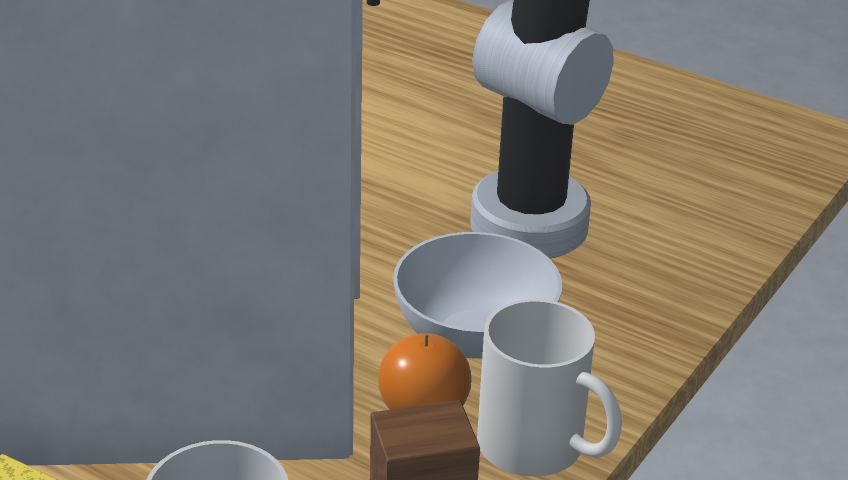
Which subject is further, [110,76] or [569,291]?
[569,291]

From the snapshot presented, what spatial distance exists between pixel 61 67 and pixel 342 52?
0.168 metres

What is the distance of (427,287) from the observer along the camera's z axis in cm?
128.7

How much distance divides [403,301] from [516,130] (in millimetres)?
191

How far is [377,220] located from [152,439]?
0.350m

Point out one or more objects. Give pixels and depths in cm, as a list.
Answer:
- mug (538, 397): 109.6 cm

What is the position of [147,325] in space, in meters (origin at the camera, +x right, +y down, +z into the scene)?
(-0.185, 0.057, 1.067)

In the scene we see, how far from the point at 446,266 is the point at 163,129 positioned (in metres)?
0.372

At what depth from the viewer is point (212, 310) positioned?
106.4 cm

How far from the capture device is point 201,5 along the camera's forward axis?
3.071ft

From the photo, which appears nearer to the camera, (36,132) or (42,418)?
(36,132)

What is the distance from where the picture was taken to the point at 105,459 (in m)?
1.133

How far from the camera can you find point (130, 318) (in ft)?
3.488

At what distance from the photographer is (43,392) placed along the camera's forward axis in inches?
43.09

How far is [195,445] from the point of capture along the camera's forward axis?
101.1 centimetres

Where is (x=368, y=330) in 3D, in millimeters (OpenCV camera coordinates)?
(-44, 72, 1271)

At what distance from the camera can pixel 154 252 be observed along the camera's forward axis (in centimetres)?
103.4

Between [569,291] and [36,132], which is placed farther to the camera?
[569,291]
